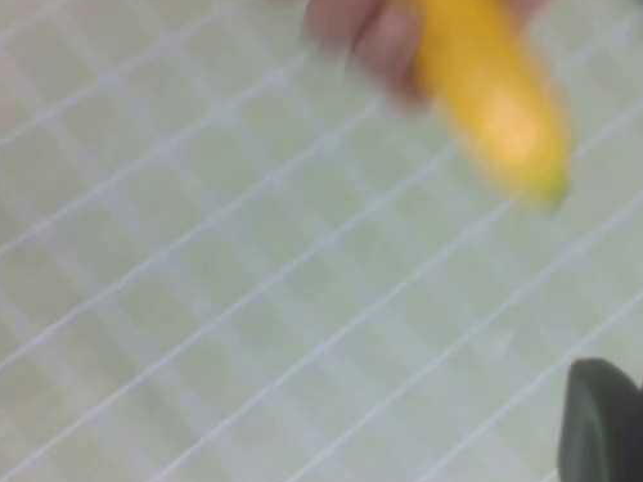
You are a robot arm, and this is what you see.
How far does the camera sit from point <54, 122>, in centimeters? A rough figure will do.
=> The depth is 42 cm.
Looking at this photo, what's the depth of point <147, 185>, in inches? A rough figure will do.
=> Somewhere near 17 in.
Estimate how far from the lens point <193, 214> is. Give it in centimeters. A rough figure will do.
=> Somewhere near 43 cm.
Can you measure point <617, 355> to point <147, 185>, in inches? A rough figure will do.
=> Estimated: 12 in.
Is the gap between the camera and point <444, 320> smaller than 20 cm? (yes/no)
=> No
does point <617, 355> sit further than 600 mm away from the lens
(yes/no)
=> No
